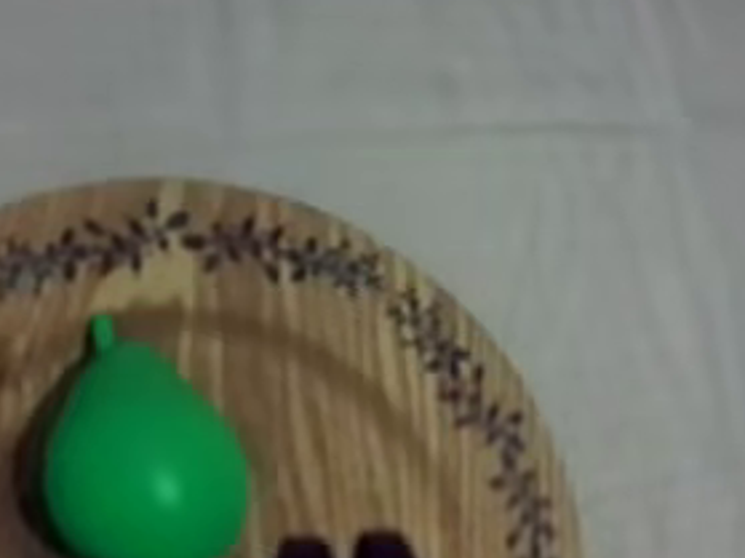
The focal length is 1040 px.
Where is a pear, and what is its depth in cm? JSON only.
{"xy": [137, 473], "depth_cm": 32.8}
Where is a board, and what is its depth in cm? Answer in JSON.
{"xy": [345, 351], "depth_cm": 40.4}
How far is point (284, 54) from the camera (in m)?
0.44
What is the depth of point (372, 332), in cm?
40.8
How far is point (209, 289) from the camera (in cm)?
39.4
